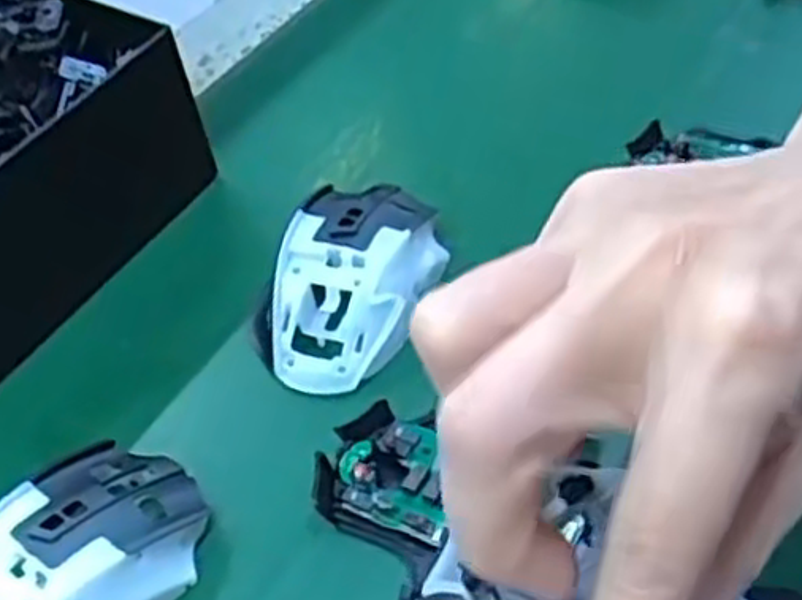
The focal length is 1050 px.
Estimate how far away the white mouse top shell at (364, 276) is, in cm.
47.0
